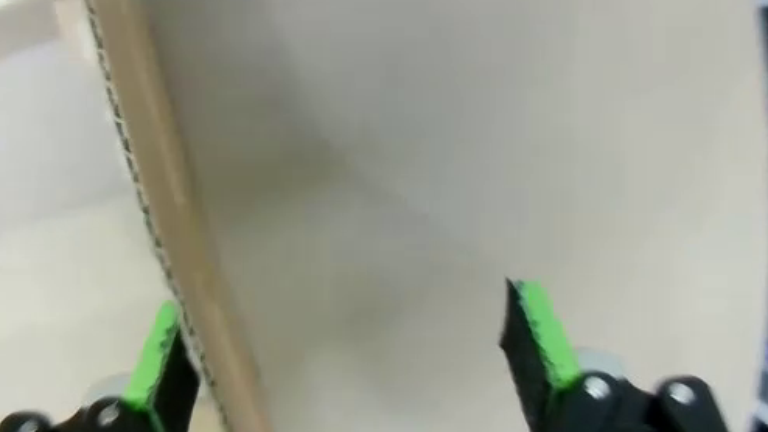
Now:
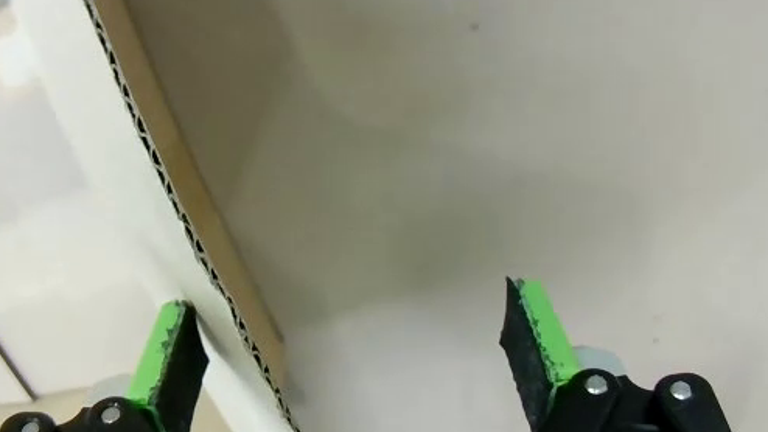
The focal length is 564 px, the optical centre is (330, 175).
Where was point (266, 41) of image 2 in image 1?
[279, 80]
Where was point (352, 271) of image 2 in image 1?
[334, 304]
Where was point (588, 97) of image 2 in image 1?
[542, 147]
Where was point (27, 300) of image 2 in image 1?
out of view
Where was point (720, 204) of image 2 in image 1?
[646, 242]
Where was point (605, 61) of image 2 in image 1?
[556, 118]
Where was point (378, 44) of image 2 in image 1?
[376, 92]
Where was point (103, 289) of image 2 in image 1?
[78, 321]
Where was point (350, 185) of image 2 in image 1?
[340, 219]
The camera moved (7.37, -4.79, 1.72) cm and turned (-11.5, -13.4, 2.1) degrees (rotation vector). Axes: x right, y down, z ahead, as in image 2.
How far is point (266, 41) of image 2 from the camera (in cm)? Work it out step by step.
Match in image 1: (279, 80)
Lens distortion: small
Without the rotation = (279, 80) rotated by (11.5, 13.4, -2.1) degrees = (407, -44)
Shift in x = 407 - 266 = 141 px
Pixels from centre = 407 - 330 = 77 px
Depth = (focal length × move right - pixels from centre × move ahead) / shift = (564 × 7.37 - 77 × 1.72) / 141 = (4156.68 - 132.44) / 141 = 4024.24 / 141 = 28.5 cm
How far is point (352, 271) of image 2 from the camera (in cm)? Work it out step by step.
Match in image 1: (334, 304)
Lens distortion: small
Without the rotation = (334, 304) rotated by (11.5, 13.4, -2.1) degrees = (470, 188)
Shift in x = 470 - 352 = 118 px
Pixels from centre = 470 - 330 = 140 px
Depth = (focal length × move right - pixels from centre × move ahead) / shift = (564 × 7.37 - 140 × 1.72) / 118 = (4156.68 - 240.8) / 118 = 3915.88 / 118 = 33.2 cm
